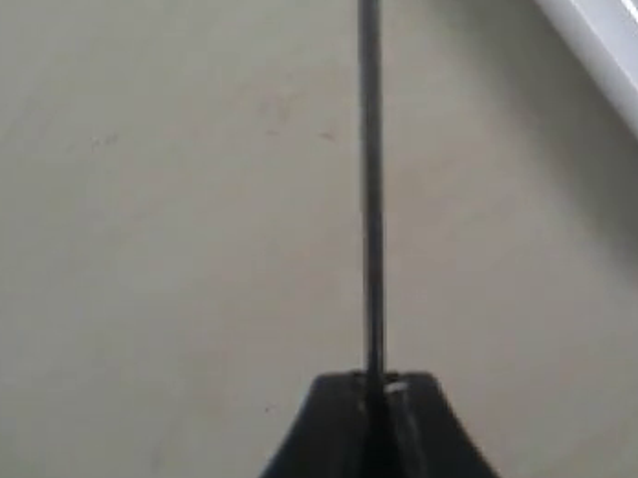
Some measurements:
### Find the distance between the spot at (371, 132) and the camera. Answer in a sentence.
The camera is 21.7 cm from the spot at (371, 132).

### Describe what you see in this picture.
A long, thin dark rod extends up from between dark gripper fingers over a plain pale beige surface, with part of a white object in the top right corner.

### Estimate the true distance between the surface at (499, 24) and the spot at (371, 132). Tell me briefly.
Roughly 3.9 cm.

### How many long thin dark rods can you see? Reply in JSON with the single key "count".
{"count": 1}

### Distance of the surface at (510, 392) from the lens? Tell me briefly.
22.5 cm.

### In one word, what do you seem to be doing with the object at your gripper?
Holding

